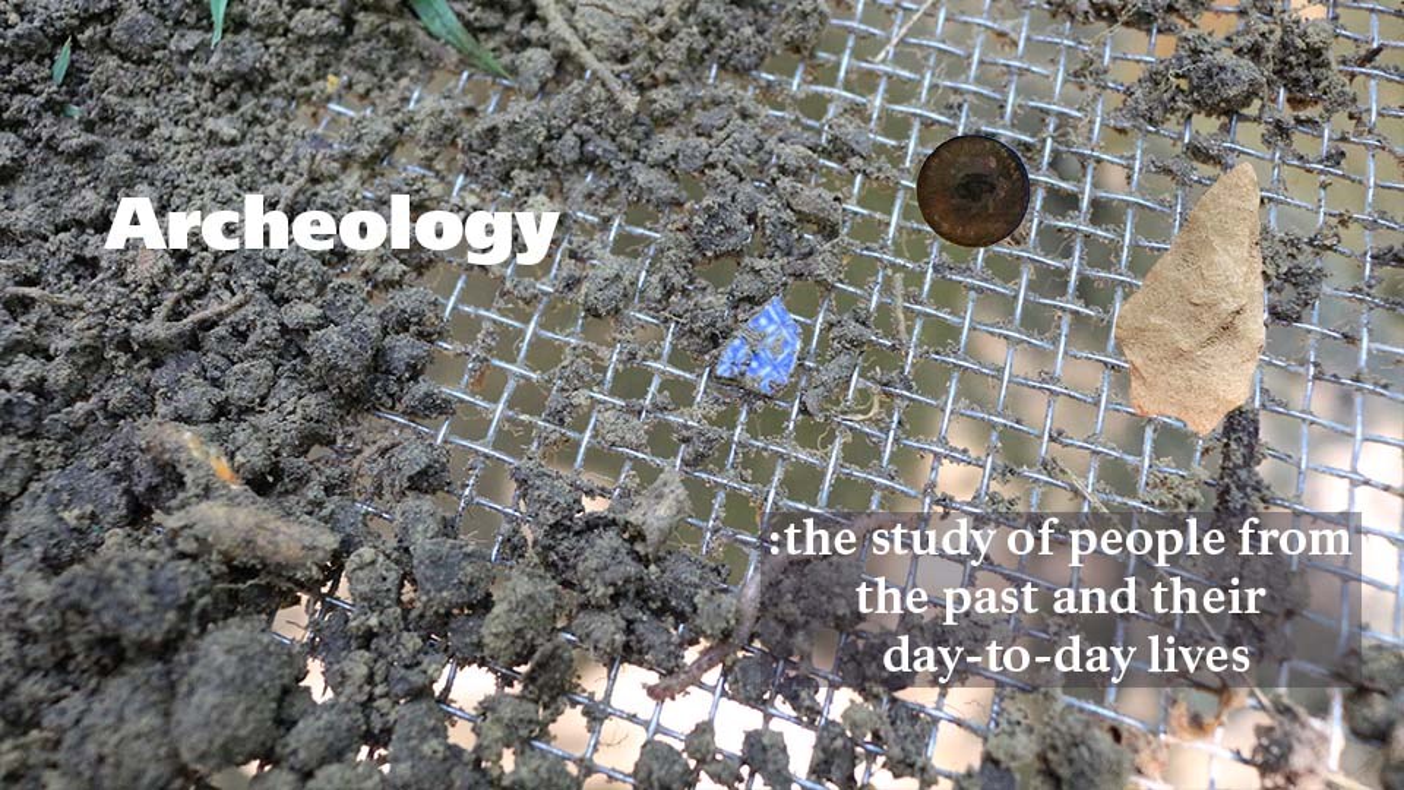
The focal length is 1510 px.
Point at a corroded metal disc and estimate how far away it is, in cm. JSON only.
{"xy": [973, 190], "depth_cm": 20.6}
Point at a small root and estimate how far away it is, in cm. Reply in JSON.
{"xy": [190, 321], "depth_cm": 19.6}
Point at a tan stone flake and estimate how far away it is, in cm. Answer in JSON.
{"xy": [1201, 312], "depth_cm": 19.8}
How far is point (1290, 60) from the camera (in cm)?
20.8
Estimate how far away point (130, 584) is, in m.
0.176
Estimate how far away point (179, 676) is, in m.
0.176
